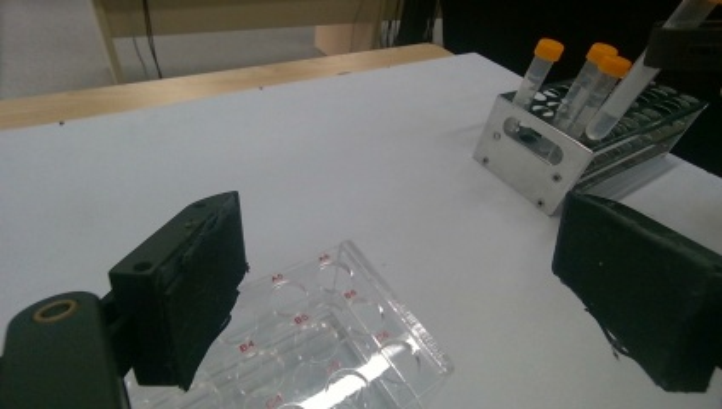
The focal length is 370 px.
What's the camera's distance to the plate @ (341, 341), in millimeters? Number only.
153
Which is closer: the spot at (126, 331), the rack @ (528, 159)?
spot at (126, 331)
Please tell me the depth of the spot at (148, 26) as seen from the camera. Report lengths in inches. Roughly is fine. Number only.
51
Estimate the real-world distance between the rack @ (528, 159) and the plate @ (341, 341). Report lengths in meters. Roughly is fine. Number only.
0.27
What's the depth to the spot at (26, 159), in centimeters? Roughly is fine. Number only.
30
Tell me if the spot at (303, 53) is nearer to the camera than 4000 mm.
Yep.
